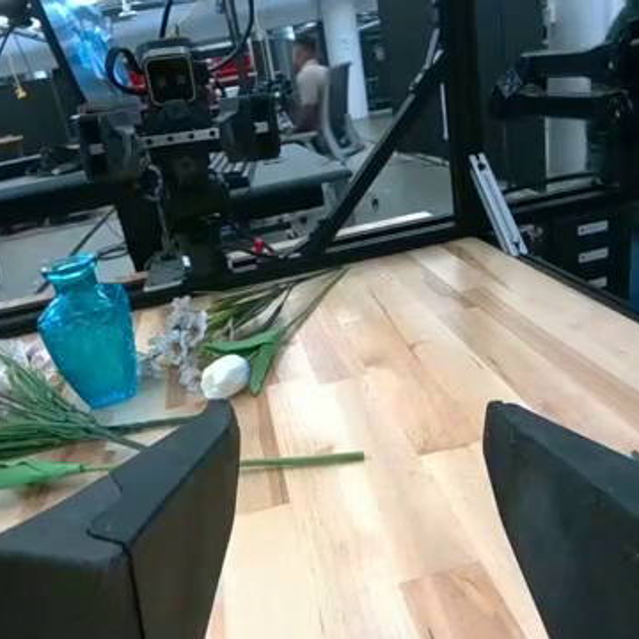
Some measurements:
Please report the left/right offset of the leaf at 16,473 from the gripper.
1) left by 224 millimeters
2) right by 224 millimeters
1
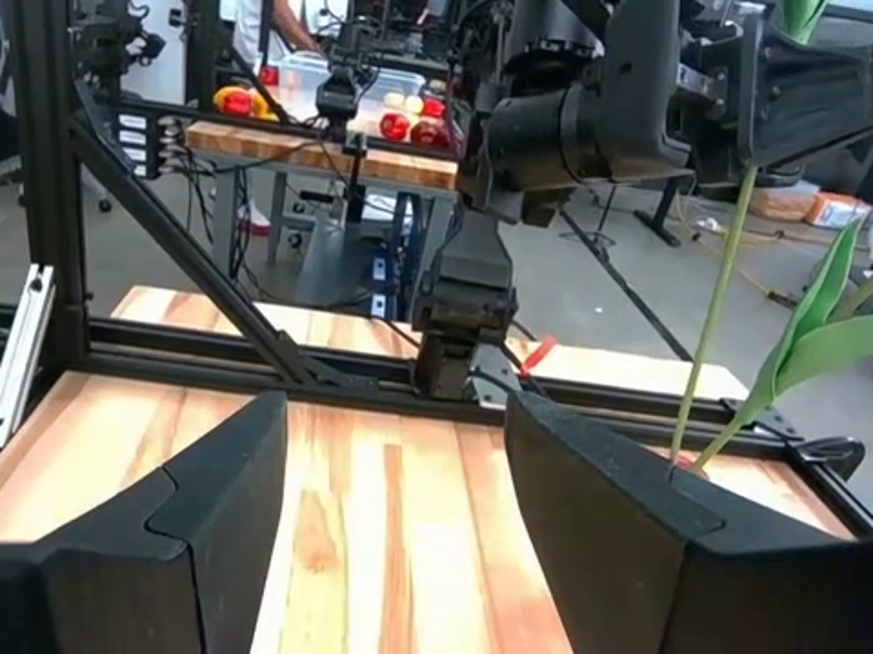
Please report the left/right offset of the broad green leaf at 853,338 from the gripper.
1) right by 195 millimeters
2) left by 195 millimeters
1
